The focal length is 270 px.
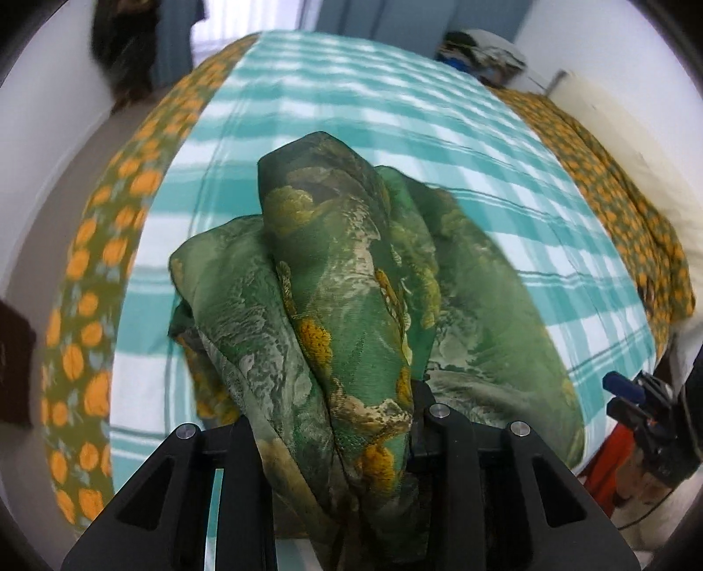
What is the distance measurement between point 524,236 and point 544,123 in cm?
117.2

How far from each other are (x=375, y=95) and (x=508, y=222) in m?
0.43

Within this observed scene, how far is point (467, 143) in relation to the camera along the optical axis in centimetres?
53.1

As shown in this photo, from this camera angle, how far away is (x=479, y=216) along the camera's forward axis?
1.285 ft

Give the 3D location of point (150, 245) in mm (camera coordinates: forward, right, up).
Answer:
(232, -212, 50)

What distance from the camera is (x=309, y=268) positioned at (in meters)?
0.09

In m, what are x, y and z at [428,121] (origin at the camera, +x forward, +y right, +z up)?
(0.529, 0.187, 0.404)

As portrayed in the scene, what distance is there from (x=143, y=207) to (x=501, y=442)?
1.242 ft

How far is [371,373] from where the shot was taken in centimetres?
7.5

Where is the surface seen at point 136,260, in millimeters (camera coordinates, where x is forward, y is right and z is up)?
(221, -224, 34)

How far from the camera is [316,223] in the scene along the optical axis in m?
0.09

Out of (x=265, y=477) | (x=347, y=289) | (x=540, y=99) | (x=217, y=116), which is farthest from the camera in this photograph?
(x=540, y=99)

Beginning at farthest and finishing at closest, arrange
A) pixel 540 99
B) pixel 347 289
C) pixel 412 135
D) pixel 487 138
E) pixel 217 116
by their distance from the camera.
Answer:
pixel 540 99, pixel 487 138, pixel 412 135, pixel 217 116, pixel 347 289

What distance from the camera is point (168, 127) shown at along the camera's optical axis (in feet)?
1.07

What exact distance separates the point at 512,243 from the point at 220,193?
43.1cm

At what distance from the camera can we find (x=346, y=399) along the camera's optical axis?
0.07m

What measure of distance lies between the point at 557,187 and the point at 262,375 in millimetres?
956

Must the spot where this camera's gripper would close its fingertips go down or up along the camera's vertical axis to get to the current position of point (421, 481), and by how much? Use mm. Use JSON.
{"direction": "down", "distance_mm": 26}

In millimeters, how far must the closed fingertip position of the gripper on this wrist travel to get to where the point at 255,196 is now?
248

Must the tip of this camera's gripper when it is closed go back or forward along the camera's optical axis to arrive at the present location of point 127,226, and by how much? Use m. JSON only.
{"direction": "forward", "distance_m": 0.100}

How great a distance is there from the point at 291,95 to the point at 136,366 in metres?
0.54

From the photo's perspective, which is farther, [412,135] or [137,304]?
[412,135]

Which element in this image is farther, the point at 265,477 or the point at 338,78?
the point at 338,78

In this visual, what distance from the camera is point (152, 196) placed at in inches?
10.11

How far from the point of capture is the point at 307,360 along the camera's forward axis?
3.30 inches

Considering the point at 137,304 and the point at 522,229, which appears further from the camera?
the point at 522,229

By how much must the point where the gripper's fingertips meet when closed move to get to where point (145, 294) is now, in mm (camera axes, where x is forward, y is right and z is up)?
(81, -198, 33)
